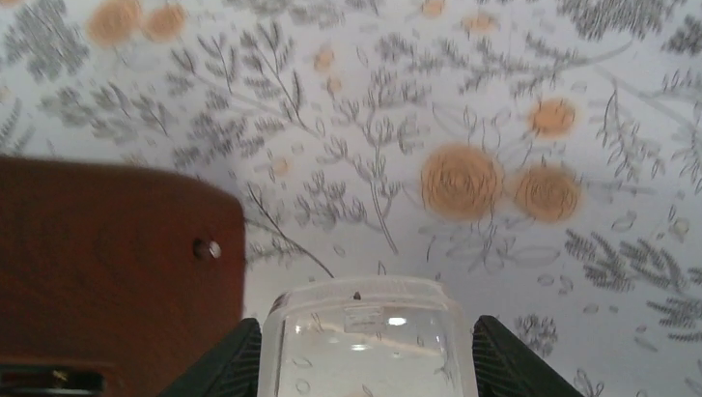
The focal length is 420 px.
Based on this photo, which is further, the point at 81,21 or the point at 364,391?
the point at 81,21

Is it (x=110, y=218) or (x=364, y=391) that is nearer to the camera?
(x=364, y=391)

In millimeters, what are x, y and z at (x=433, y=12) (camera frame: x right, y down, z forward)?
(46, -105, 232)

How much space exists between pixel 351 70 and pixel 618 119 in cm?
13.9

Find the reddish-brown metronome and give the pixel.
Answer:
(79, 262)

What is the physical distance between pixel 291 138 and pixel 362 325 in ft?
0.49

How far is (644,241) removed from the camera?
0.579 ft

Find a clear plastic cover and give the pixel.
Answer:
(369, 368)

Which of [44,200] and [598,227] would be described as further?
[598,227]

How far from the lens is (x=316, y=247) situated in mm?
211

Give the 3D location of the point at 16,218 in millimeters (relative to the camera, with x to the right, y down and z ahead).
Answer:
(-93, 6, 117)

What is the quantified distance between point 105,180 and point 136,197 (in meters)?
0.01

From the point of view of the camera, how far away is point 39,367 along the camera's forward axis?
126 millimetres

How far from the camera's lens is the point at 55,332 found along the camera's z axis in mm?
127

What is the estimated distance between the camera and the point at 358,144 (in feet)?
0.72

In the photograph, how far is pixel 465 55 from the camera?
8.67 inches

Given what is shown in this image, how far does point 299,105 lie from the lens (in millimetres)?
235

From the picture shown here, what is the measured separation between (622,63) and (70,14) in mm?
354

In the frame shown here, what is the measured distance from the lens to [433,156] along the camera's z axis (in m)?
0.21
